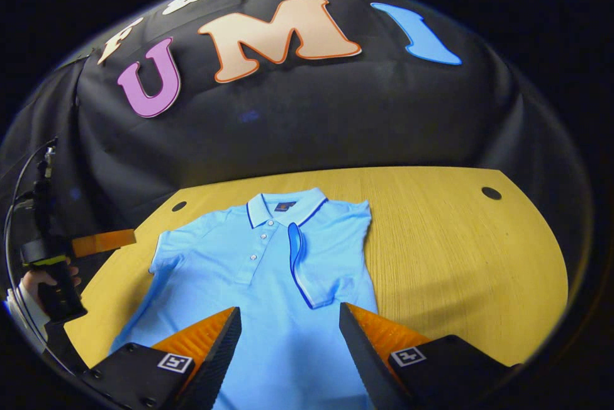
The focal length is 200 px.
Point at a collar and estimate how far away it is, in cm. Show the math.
Position in the image: (308, 199)
Endpoints: (247, 213), (320, 205)
Apparent span = √((320 - 247)² + (213 - 205)²) = 73 px
True span ≈ 14.8 cm
Depth = focal length × true span / apparent span = 200 × 14.8 / 73 = 40.5 cm
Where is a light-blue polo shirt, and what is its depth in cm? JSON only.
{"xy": [266, 256], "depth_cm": 30.2}
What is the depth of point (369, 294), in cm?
20.5
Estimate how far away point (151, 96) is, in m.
0.370
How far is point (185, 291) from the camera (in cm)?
27.4
